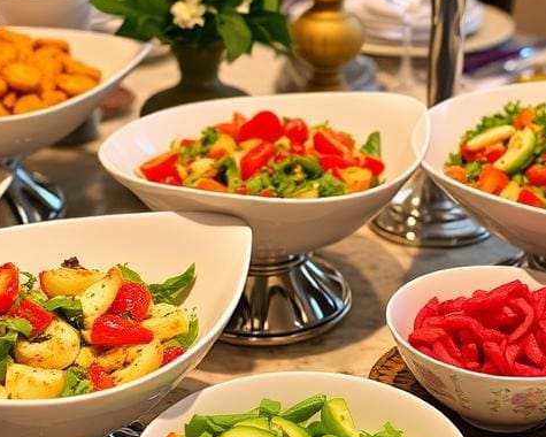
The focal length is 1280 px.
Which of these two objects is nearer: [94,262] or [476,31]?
[94,262]

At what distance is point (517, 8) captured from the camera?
8.28 feet

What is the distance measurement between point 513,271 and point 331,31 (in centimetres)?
51

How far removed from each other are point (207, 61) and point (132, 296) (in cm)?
52

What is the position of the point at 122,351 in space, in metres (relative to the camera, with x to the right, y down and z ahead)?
(-0.11, 0.10, 0.94)

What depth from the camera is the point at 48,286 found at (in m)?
1.02

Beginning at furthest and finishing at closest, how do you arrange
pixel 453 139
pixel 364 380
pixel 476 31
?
pixel 476 31
pixel 453 139
pixel 364 380

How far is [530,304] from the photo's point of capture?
1022mm

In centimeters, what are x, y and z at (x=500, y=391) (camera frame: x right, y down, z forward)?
(17, 13, 95)

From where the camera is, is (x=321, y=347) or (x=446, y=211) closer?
(x=321, y=347)

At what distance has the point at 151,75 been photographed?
1.87 meters

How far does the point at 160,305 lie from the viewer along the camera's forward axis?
39.7 inches

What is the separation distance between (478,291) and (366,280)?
0.25 metres

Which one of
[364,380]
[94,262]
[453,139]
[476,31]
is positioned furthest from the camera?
[476,31]

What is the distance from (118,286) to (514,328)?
31 cm

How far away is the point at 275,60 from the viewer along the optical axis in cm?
192

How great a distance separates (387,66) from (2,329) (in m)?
1.06

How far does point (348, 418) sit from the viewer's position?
898mm

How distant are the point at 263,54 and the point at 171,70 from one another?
148mm

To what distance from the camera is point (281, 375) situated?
926mm

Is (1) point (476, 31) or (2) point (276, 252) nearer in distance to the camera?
(2) point (276, 252)

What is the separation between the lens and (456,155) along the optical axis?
1258mm

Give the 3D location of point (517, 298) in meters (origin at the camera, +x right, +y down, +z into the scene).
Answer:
(0.20, 0.06, 1.03)
